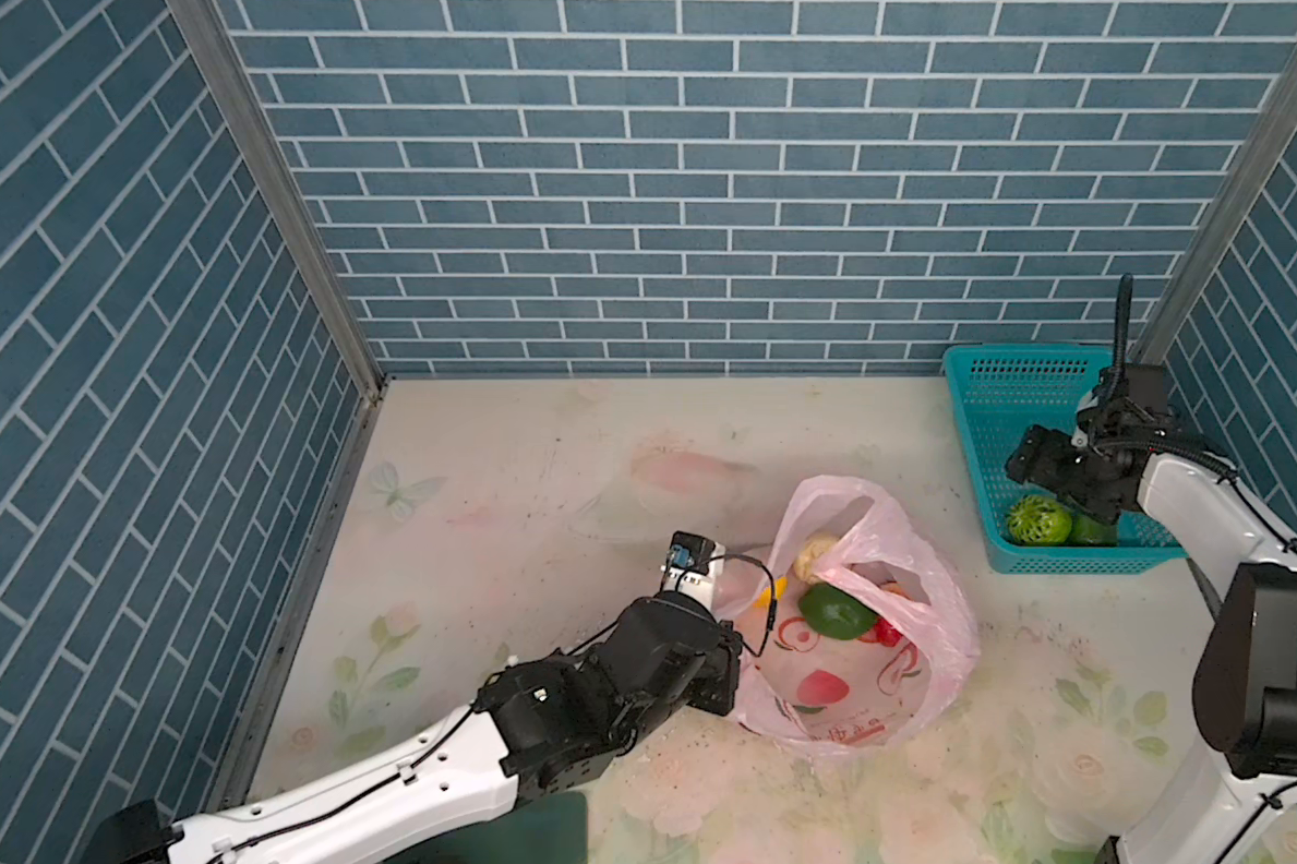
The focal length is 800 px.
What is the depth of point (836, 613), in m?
0.93
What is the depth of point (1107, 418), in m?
0.76
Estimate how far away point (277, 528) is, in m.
1.02
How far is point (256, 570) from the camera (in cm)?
97.8
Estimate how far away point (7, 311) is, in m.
0.64
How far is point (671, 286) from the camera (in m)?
1.15
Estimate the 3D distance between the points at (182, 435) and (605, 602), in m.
0.49
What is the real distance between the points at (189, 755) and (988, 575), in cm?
93.6
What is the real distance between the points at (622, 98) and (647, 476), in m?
0.48
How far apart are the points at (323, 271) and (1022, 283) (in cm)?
97.4
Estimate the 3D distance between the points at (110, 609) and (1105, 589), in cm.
107.6
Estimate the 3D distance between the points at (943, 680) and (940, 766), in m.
0.17
